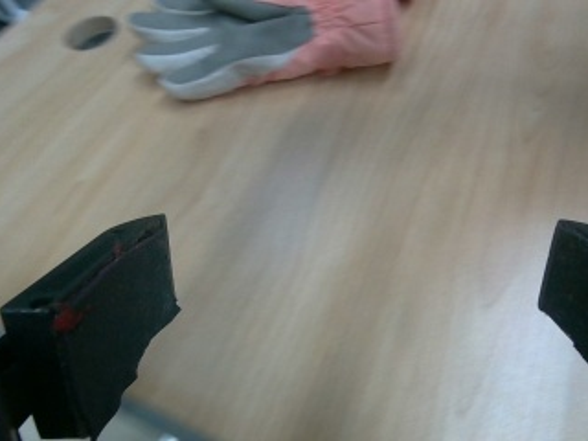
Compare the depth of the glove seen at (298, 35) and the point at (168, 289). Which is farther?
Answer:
The glove seen at (298, 35).
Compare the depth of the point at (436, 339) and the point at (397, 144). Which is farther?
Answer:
The point at (397, 144).
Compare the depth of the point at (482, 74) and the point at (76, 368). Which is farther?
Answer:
The point at (482, 74).
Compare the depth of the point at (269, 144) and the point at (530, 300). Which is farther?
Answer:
The point at (269, 144).
